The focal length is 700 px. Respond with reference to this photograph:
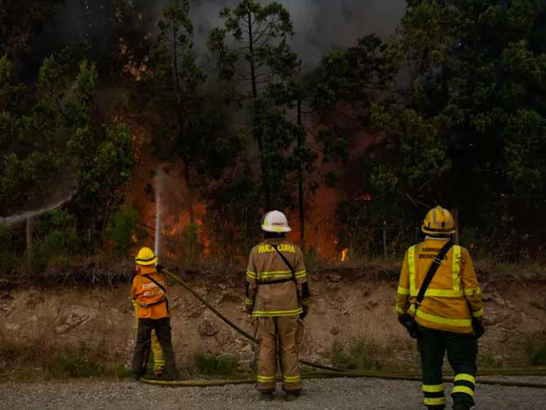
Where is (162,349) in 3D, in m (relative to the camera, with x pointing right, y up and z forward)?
(-1.66, -2.15, 10.41)

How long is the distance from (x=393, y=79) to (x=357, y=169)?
3.12 m

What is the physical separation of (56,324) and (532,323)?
875cm

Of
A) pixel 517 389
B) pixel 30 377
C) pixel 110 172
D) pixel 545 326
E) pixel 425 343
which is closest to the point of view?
pixel 425 343

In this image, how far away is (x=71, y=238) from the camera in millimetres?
14341

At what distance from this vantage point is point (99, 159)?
15729mm

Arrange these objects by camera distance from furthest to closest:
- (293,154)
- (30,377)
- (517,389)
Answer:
(293,154), (30,377), (517,389)

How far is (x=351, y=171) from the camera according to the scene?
21.8 m

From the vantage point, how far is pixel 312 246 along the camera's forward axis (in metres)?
14.9

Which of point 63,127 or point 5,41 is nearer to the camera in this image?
point 63,127

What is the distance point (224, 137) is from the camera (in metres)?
19.8

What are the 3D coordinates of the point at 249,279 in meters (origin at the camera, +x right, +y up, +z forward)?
(-0.28, -0.89, 8.33)

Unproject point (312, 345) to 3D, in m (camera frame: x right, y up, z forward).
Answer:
(0.69, -2.48, 12.37)

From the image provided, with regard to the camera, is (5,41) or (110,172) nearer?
(110,172)

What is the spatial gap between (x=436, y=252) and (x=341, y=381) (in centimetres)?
383

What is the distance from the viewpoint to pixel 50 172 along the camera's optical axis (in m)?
16.0

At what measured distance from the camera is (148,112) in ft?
67.3

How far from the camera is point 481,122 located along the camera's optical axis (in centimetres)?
1911

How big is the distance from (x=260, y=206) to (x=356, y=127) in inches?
181

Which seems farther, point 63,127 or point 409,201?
point 409,201

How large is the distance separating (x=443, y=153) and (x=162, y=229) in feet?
24.7

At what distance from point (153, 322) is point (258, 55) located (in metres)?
10.9

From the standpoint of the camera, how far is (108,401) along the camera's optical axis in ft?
28.2
